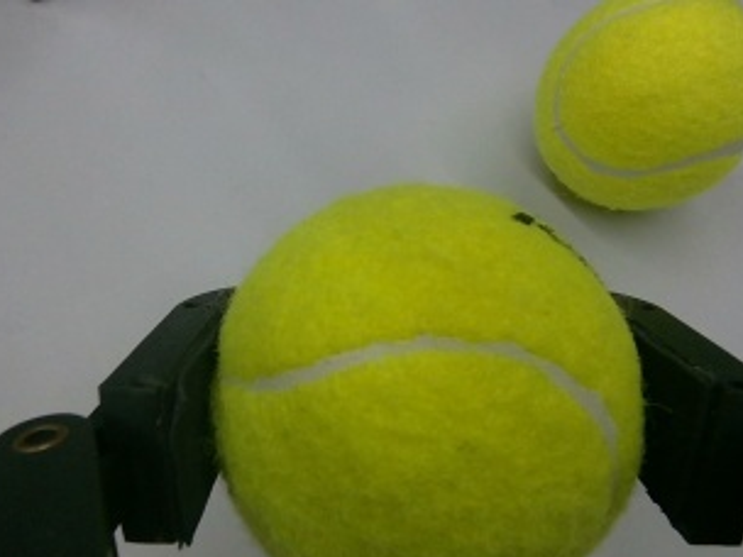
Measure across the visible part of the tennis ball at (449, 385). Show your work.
Actual span ≈ 5.7 cm
Endpoints: (216, 385), (639, 385)
Span in the image = 639 - 216 = 423 px
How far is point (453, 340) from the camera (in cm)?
6.1
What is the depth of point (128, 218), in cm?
17.7
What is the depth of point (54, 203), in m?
0.178
